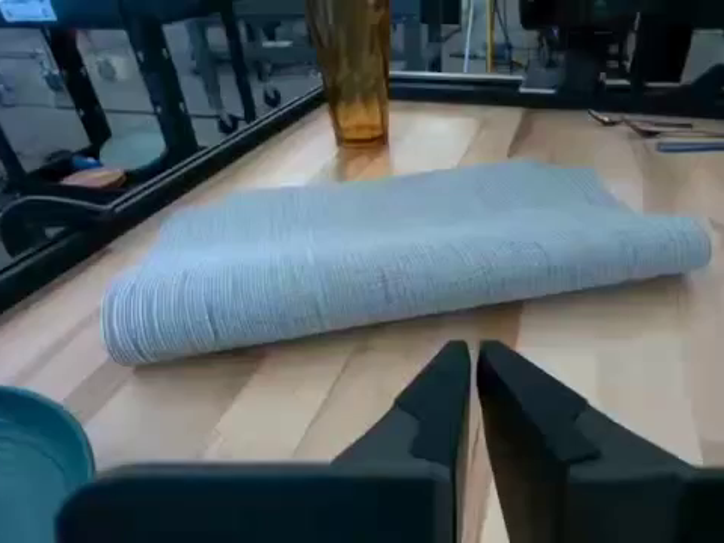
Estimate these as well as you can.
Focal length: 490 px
How far forward until the jaws are level with the cloth at (276, 264)?
1) 0.095 m
2) 0.052 m
3) 0.173 m
4) 0.029 m
3
How far do I shift left or right to line up with the cloth at (276, 264)?
1) 0.100 m right
2) 0.100 m left
2
